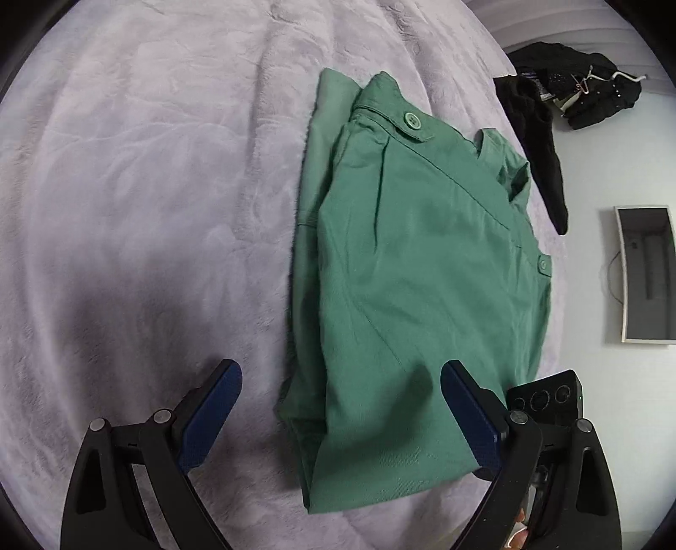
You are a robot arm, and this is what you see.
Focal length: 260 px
1. Compute the depth of the bed located at (148,190) in camera coordinates.
A. 6.3 in
B. 3.9 in
C. 10.2 in
B.
2. Depth estimate for the point at (309,275), please.
A. 5.6 in
B. 4.0 in
A.
3. How far is the point at (319,181) from me, looking through this camera?
A. 3.9 in
B. 8.5 in
C. 12.4 in
D. 5.8 in
D.
4. Can you measure the bed located at (148,190) to the point at (319,181)?
A. 10.5 in
B. 6.4 in
C. 3.9 in
D. 2.4 in
C.
5. please estimate depth for the point at (258,494)
A. 4.9 in
B. 2.7 in
C. 1.5 in
A.
